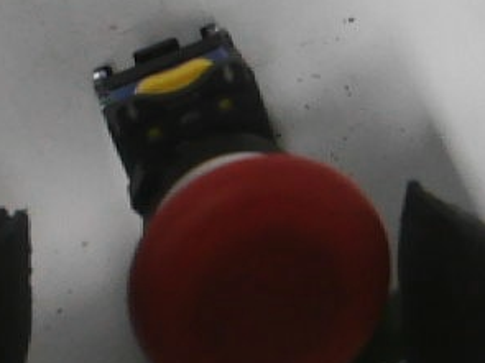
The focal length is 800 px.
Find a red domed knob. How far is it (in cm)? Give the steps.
Location: (260, 270)
Endpoints: (138, 337), (381, 225)
Span in pixels = √((381 − 138)² + (337 − 225)²) = 268 px
Physical span ≈ 3.8 cm
Distance from the camera = focal length × physical span / span in pixels = 800 × 3.8 / 268 = 11.3 cm
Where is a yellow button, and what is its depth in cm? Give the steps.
Location: (176, 78)
Endpoints: (139, 93), (212, 64)
Span in pixels = √((212 − 139)² + (93 − 64)²) = 79 px
Physical span ≈ 1.4 cm
Distance from the camera = focal length × physical span / span in pixels = 800 × 1.4 / 79 = 14.2 cm
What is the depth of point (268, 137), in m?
0.147
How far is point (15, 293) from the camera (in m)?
0.111
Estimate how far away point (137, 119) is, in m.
0.144
